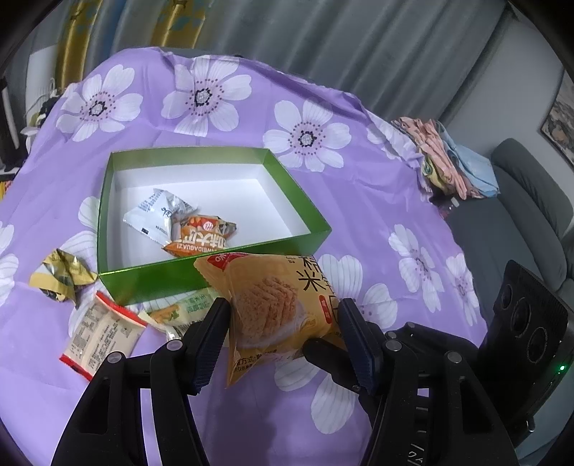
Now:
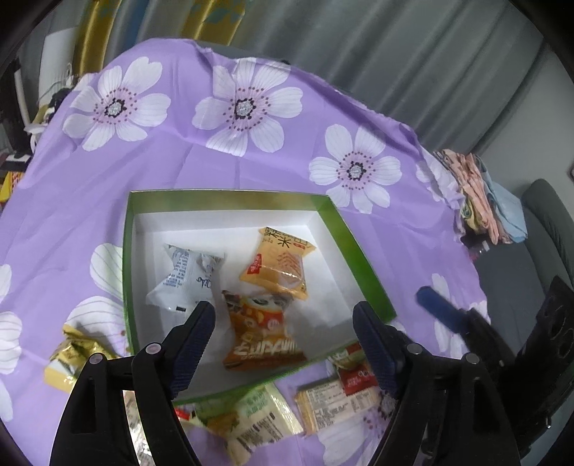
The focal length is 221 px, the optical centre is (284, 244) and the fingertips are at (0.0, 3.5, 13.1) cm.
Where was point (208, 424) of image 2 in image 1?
[153, 316]
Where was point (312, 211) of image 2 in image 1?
[258, 164]
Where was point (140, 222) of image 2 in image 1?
[118, 178]
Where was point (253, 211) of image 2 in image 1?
[208, 165]
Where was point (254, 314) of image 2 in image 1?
[195, 220]
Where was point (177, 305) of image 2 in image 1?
[143, 228]
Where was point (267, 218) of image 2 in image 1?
[219, 171]
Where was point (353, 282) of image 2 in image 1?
[298, 218]
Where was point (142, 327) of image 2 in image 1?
[113, 247]
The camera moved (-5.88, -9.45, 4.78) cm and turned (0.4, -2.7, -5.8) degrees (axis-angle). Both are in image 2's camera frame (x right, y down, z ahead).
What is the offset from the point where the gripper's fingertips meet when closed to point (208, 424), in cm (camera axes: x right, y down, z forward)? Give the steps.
Same point in image 1: (153, 316)
Lens distortion: too large to triangulate
Estimated depth ≈ 12.8 cm
Right of the camera ≈ -6.3 cm
Down from the camera ≈ 14.7 cm
From the fingertips = (right, down, depth) - fingertips = (-6.3, 14.7, 12.8) - (0.0, 3.5, 13.1) = (-6.3, 11.2, -0.3) cm
Would closing now pinch that exact spot? no
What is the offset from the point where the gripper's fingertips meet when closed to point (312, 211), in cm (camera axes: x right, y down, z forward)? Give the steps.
Same point in image 1: (258, 164)
Lens distortion: too large to triangulate
Estimated depth ≈ 33.5 cm
Right of the camera = (x - centre x) · depth / focal length = (312 - 284) · 33.5 / 221 = 4.2 cm
Down from the camera = (y - centre y) · depth / focal length = (211 - 244) · 33.5 / 221 = -5.0 cm
From the fingertips = (right, down, depth) - fingertips = (4.2, -5.0, 33.5) - (0.0, 3.5, 13.1) = (4.2, -8.5, 20.4) cm
Would closing now pinch that exact spot? no
